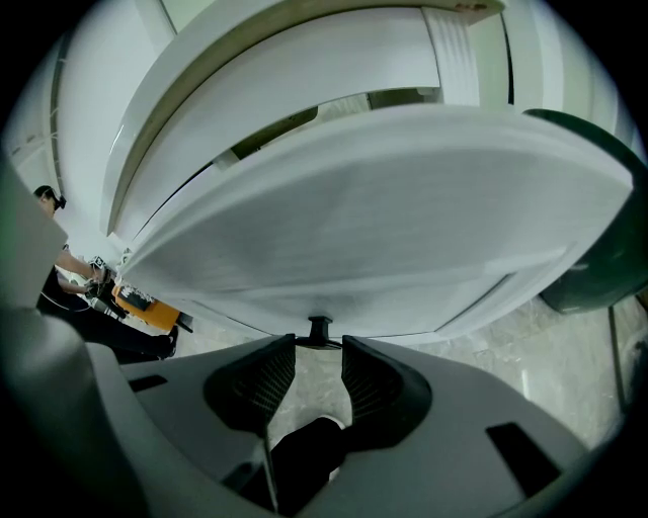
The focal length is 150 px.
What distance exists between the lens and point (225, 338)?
2.444 ft

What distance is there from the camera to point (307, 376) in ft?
1.674

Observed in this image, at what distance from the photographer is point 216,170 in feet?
0.570

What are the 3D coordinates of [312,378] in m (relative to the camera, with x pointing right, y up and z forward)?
(-0.039, -0.454, 0.500)

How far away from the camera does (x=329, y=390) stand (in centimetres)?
45.9

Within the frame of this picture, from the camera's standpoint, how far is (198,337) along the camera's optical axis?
80.4cm

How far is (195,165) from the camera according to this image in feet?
0.529

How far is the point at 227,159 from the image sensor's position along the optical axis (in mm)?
178

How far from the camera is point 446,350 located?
1.367ft
